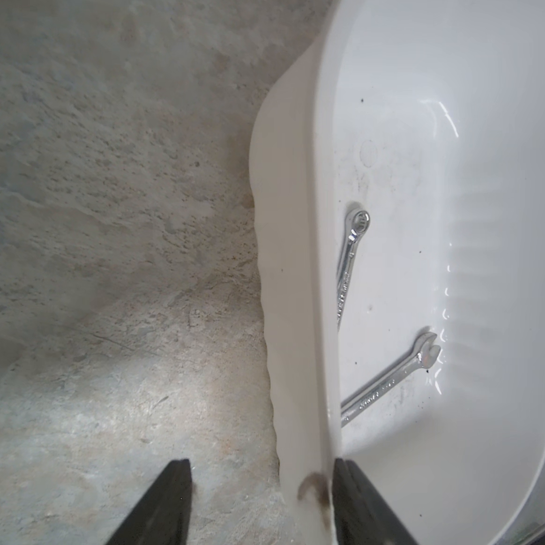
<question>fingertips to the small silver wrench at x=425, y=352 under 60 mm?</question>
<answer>No.</answer>
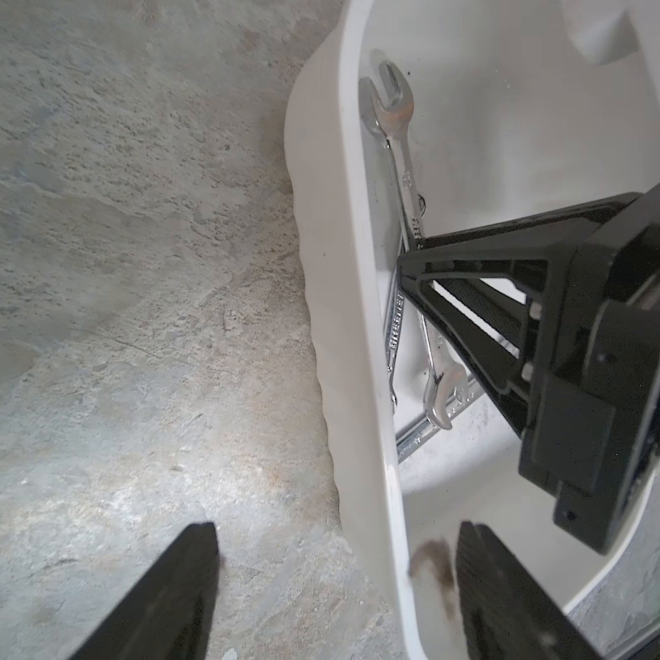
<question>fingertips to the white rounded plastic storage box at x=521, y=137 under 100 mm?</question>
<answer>No.</answer>
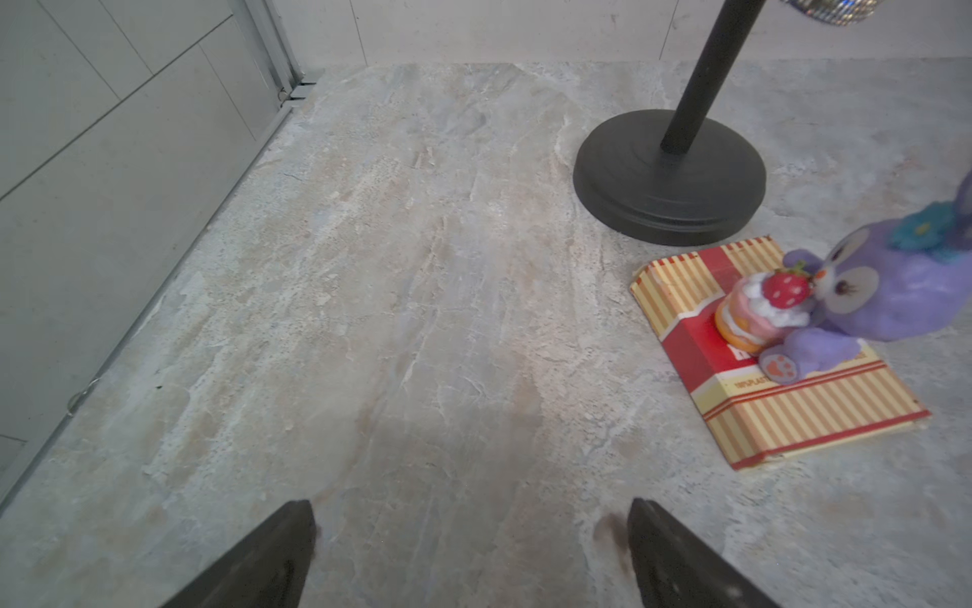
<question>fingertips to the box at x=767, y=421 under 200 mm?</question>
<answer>Yes.</answer>
